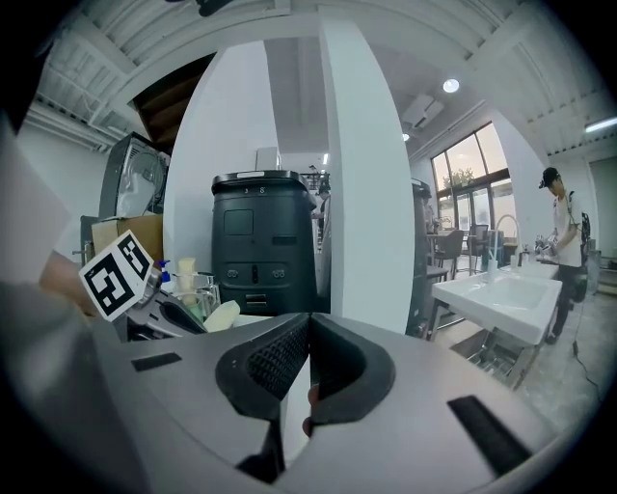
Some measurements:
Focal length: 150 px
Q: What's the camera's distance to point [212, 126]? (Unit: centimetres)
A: 76.4 cm
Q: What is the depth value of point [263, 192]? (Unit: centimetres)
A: 66.9 cm
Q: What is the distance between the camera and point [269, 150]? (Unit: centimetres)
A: 175.1 cm
